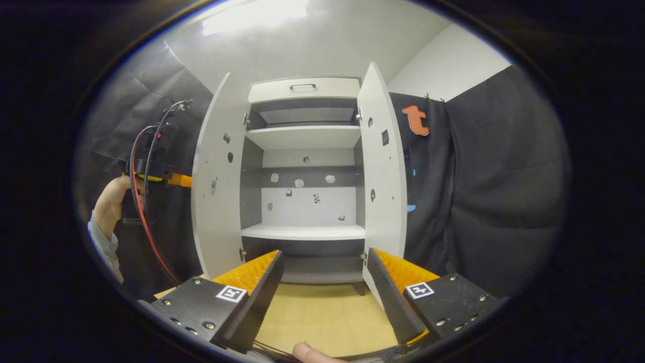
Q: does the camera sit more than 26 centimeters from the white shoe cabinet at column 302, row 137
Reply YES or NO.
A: YES
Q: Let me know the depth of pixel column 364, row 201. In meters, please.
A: 0.586 meters.
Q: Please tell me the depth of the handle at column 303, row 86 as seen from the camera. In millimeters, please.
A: Somewhere near 536 millimeters.
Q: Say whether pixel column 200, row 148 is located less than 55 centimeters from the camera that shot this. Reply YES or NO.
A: YES
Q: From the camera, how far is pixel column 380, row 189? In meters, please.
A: The camera is 0.376 meters from pixel column 380, row 189.
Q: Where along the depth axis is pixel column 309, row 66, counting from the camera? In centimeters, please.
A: About 168.7 centimeters from the camera.
